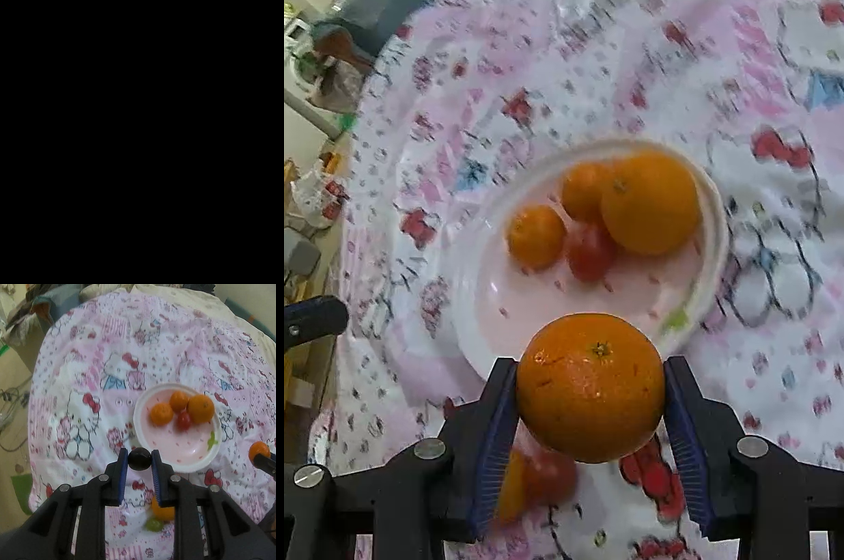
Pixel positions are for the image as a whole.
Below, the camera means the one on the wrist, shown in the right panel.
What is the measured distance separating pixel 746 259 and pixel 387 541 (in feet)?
0.735

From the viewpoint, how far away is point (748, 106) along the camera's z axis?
26.2cm

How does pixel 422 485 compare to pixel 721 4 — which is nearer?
pixel 422 485

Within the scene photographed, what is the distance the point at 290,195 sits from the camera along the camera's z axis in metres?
1.763

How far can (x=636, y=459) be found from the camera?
0.218 metres

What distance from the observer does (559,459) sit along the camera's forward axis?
0.231 m

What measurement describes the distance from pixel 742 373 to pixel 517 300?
17.2cm

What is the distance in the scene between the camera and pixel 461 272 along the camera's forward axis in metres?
0.319

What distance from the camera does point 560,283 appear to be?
30.2cm

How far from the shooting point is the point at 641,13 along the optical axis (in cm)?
36.5

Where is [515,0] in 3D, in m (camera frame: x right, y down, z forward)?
(-0.074, -0.390, 0.495)

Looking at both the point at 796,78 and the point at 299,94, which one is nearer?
the point at 796,78

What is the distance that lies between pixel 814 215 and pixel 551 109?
25.6 centimetres

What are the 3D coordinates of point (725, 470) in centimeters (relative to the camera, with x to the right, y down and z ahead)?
(3.0, 3.7, 7.1)

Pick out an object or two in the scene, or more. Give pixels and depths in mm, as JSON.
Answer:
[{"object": "red tomato", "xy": [588, 250], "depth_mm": 271}, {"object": "orange", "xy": [588, 388], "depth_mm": 103}, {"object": "pink plate", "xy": [539, 310], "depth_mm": 299}, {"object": "red fruit", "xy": [550, 475], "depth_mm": 225}]

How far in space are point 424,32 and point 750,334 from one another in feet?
1.823

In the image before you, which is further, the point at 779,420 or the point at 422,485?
the point at 779,420

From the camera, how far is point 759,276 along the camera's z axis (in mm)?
218
